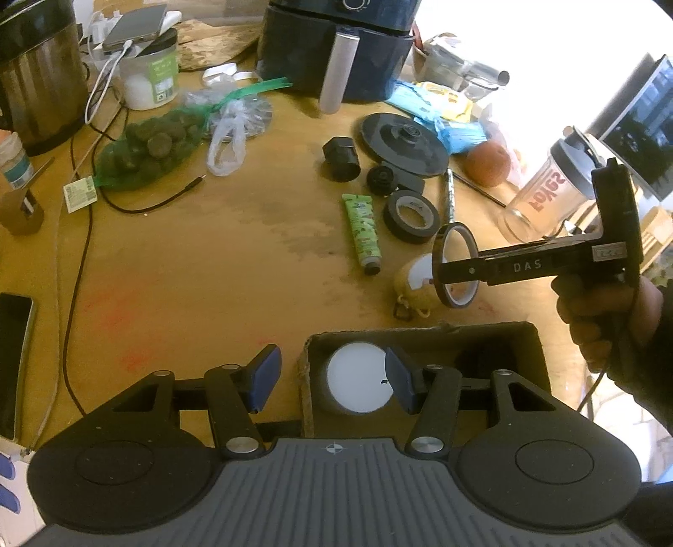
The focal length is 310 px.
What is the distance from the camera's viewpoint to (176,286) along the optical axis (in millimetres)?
279

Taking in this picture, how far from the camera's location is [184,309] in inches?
10.67

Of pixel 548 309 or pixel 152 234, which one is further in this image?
pixel 548 309

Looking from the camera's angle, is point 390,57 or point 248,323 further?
point 390,57

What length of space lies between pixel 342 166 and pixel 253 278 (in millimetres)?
175

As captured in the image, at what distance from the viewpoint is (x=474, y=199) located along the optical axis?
450 mm

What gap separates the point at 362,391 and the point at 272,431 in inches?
3.69

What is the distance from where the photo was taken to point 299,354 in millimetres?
281

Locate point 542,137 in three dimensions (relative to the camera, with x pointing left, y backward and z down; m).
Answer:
(-0.433, -0.490, -0.297)

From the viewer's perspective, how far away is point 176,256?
0.29m

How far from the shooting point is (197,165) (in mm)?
350

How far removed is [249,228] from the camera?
0.33m

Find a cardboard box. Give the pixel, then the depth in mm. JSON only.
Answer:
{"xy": [522, 337], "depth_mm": 277}

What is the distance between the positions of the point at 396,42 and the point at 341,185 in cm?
26.2

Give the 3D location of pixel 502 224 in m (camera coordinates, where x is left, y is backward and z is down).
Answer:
(-0.263, -0.430, -0.088)

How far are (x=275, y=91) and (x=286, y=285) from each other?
0.37 metres

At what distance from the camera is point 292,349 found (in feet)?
0.92

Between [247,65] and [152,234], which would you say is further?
[247,65]
